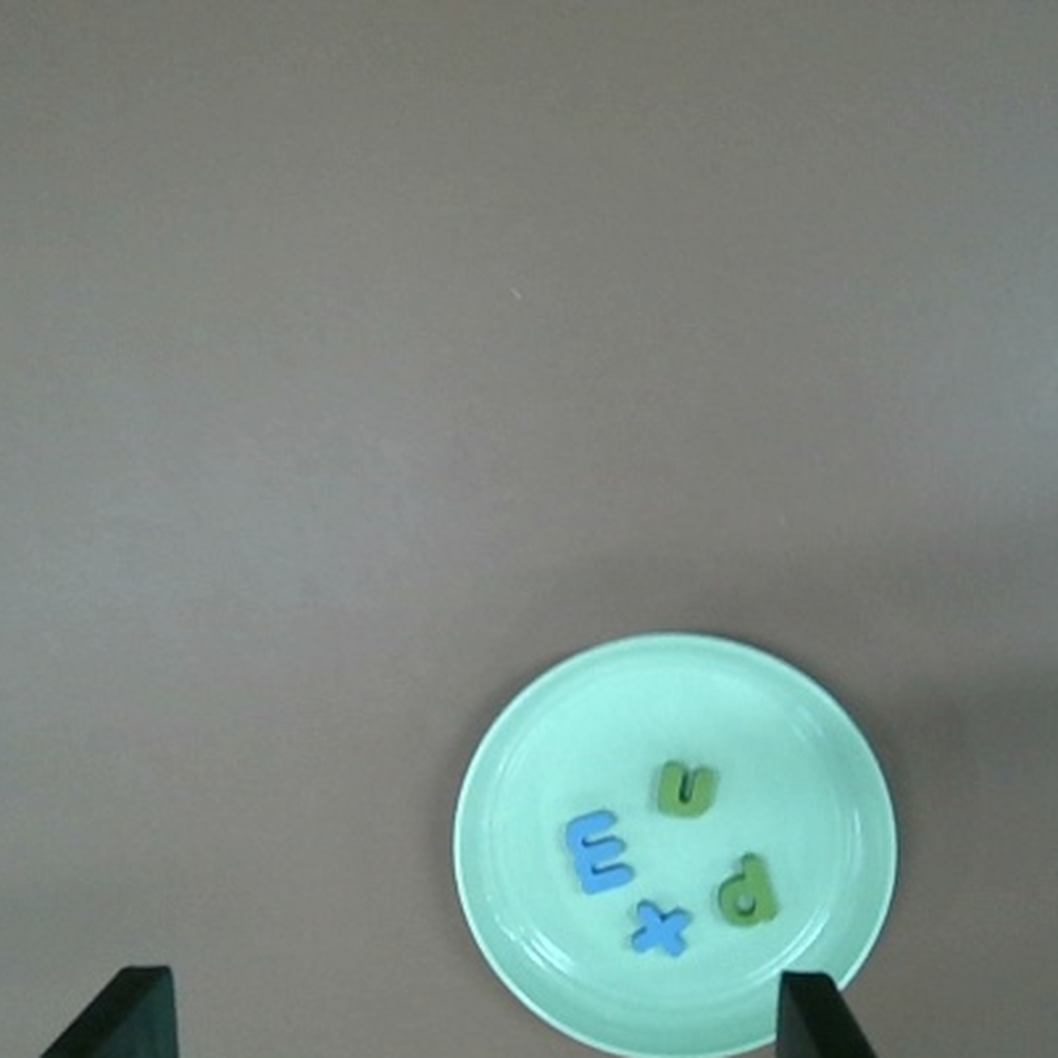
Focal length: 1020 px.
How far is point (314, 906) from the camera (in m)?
0.51
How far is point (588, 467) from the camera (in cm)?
47.5
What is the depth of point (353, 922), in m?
0.51
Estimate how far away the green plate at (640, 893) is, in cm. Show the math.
Real size ≈ 20.0 cm
Edges: (502, 975), (845, 714)
Size in pixels = sqrt((845 - 502)^2 + (975 - 714)^2) = 431 px
Depth = focal length * real size / size in pixels = 1020 * 20.0 / 431 = 47.3 cm
